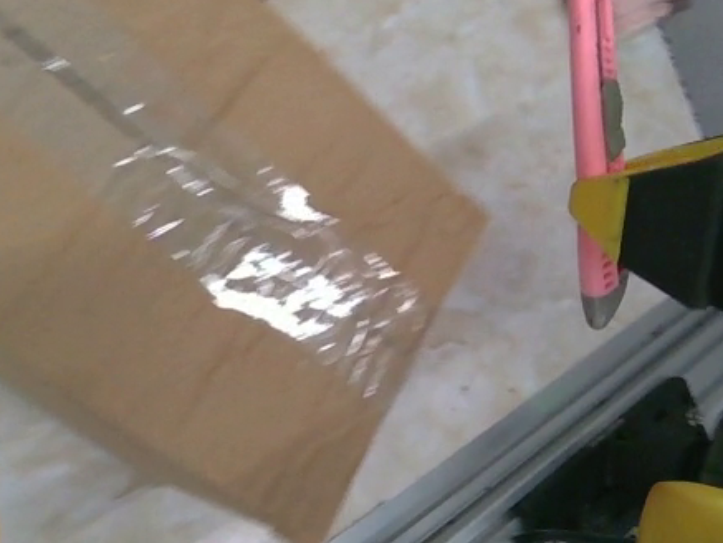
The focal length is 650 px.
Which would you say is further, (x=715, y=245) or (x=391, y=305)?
(x=715, y=245)

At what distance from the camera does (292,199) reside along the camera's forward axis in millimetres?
204

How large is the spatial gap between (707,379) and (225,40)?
20.87 inches

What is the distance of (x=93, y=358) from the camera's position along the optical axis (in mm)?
165

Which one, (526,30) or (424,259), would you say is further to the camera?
(526,30)

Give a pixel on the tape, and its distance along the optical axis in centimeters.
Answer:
[292, 277], 19.9 centimeters

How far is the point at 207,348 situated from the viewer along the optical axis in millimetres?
181

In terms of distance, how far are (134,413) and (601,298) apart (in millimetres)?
215

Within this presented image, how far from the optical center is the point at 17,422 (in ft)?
0.97

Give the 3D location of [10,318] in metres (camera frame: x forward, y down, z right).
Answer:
(0.156, 0.012, -0.088)

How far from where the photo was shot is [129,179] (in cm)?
17.7

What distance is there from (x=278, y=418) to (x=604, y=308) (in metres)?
0.18

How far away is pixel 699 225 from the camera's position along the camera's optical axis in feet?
0.79

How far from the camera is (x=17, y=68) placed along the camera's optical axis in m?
0.17

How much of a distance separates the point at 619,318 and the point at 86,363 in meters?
0.46

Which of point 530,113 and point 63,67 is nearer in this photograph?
point 63,67

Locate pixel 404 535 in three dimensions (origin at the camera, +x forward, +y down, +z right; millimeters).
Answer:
(394, 159, 26)

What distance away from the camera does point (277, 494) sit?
184mm
